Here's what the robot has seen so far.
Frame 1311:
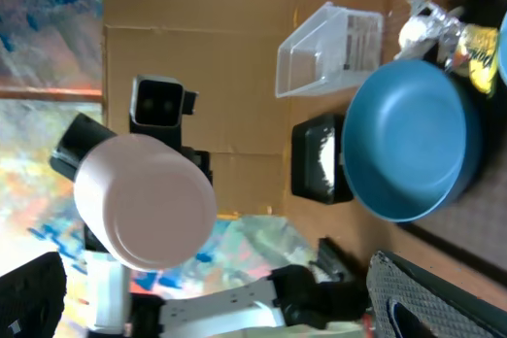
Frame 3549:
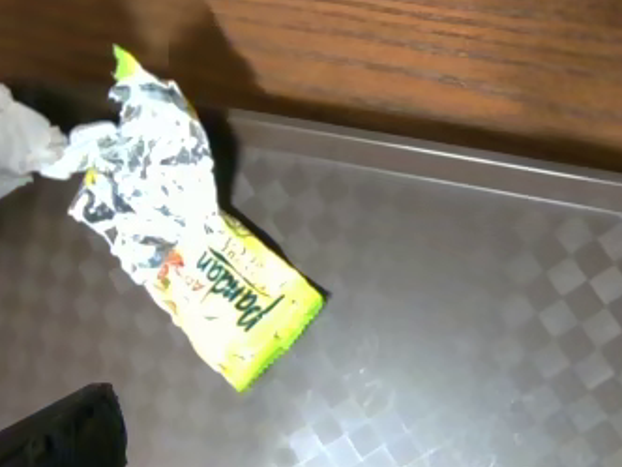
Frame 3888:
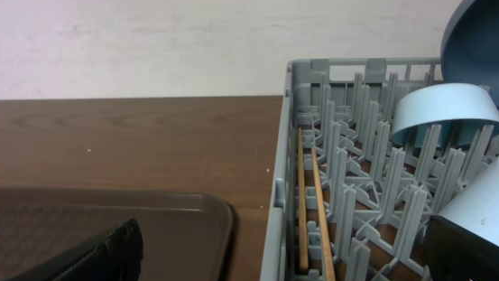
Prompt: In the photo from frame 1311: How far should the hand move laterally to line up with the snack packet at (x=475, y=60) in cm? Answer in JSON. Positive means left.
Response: {"left_cm": -25.2}

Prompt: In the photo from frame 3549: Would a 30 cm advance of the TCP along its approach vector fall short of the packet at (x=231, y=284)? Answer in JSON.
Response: {"estimate": false}

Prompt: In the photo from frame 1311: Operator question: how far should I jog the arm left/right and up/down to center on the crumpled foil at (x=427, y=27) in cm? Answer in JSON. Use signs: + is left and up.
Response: {"left_cm": -26.1, "up_cm": 6.2}

